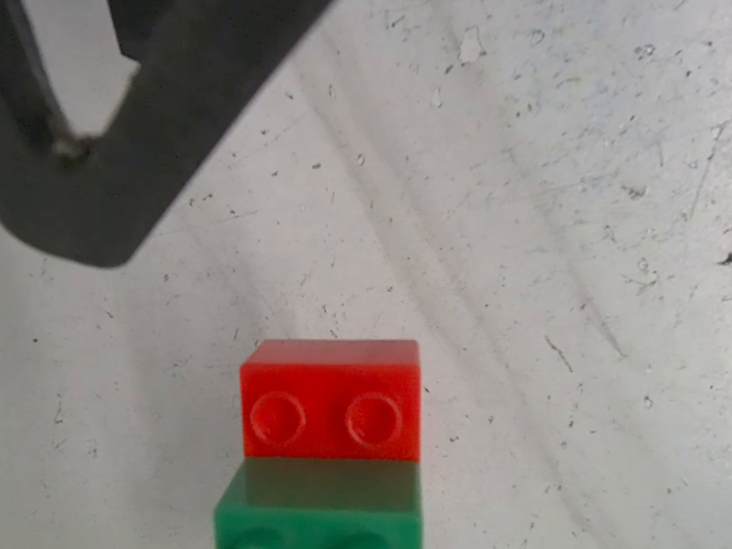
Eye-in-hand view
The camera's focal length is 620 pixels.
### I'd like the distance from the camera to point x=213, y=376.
18.3 cm

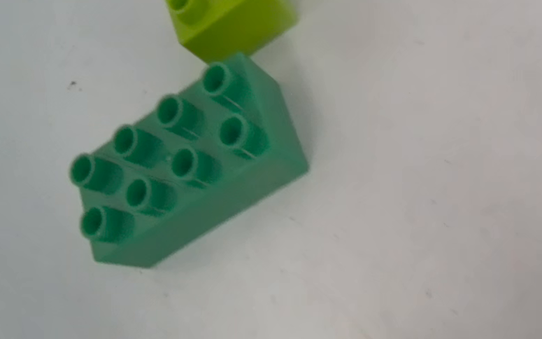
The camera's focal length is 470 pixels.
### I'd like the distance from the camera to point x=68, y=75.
20.9 cm

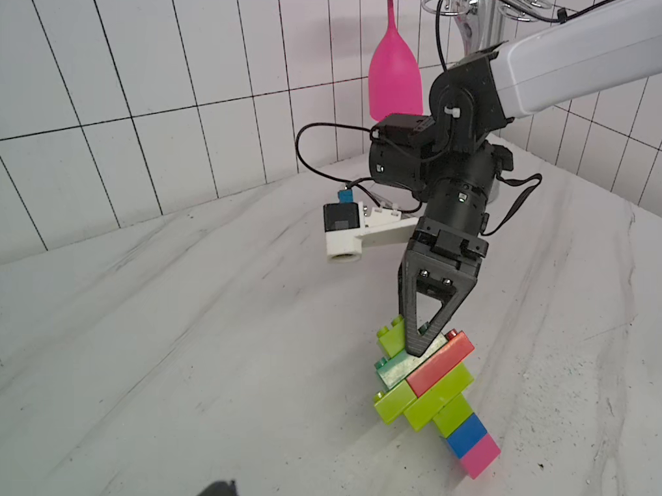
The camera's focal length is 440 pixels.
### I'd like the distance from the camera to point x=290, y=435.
40.6 cm

